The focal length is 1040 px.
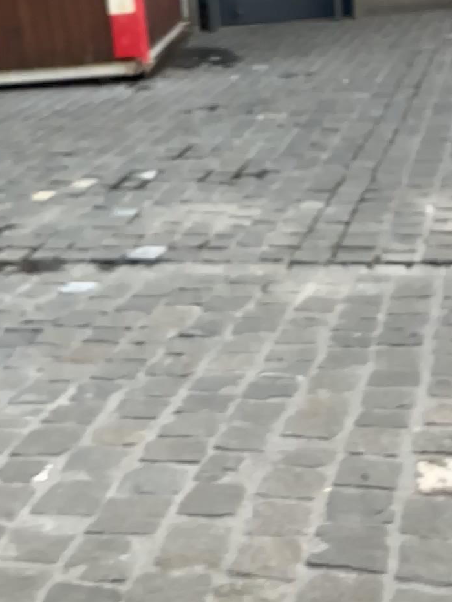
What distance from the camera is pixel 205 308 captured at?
8.19ft

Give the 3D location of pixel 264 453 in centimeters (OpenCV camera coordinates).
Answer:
(6, 25, 174)

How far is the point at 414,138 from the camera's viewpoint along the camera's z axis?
4021 mm

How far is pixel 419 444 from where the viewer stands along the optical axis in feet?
5.65

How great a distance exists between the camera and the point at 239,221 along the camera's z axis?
3.25m

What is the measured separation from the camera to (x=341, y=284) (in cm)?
259

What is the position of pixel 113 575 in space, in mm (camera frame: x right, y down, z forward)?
(-150, 363, 1440)

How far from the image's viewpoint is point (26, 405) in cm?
202

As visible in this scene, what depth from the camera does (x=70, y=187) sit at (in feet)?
12.6

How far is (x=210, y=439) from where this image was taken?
1813 mm

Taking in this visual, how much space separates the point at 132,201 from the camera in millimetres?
3572
